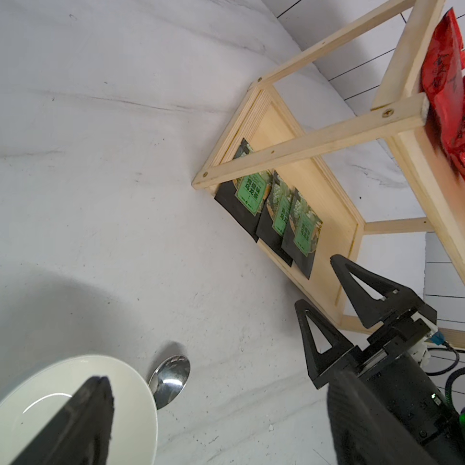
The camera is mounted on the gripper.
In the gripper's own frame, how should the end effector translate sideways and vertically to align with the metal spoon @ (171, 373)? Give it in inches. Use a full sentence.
The sideways and vertical offset from the gripper's axis to the metal spoon @ (171, 373) is 1.4 inches left and 6.8 inches down.
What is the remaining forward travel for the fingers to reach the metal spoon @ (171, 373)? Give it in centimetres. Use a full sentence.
Along the gripper's pointing direction, the metal spoon @ (171, 373) lies ahead of the fingertips by 13.5 centimetres.
